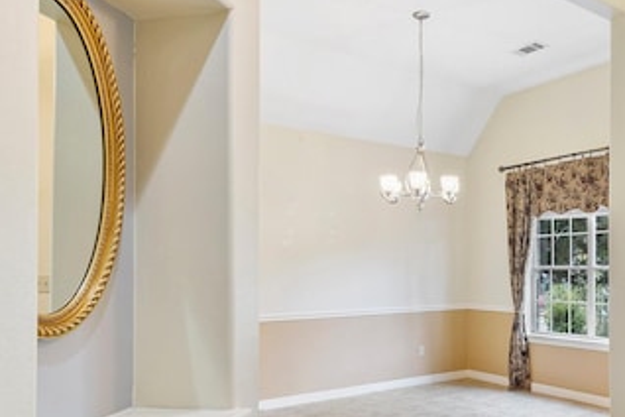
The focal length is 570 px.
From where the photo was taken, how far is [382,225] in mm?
6464

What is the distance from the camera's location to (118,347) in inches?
69.3

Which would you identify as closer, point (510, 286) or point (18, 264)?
point (18, 264)

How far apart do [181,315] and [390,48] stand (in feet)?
13.7

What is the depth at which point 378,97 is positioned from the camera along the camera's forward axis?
19.8 feet

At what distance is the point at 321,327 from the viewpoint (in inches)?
238

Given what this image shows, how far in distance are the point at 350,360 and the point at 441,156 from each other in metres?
2.62

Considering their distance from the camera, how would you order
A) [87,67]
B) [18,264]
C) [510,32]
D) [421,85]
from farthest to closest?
[421,85]
[510,32]
[87,67]
[18,264]

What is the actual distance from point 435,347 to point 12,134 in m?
6.19

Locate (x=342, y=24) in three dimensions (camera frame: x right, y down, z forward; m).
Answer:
(0.29, -1.51, 4.94)

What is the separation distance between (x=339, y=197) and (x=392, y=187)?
122cm

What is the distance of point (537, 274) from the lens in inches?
240

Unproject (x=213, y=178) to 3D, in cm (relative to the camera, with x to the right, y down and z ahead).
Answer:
(-27, -8, 178)

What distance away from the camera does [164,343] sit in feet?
5.83

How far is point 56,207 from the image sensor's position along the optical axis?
5.43ft

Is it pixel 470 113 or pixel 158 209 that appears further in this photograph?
pixel 470 113

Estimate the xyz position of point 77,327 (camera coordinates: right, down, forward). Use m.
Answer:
(-0.59, 0.32, 1.63)

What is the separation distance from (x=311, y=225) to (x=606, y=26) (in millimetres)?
3334

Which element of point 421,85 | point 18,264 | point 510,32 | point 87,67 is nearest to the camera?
point 18,264

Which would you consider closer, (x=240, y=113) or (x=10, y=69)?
(x=10, y=69)

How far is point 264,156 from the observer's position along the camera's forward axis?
590cm

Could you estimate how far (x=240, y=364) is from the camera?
1.76 metres

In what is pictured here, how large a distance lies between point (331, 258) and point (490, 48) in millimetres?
2644
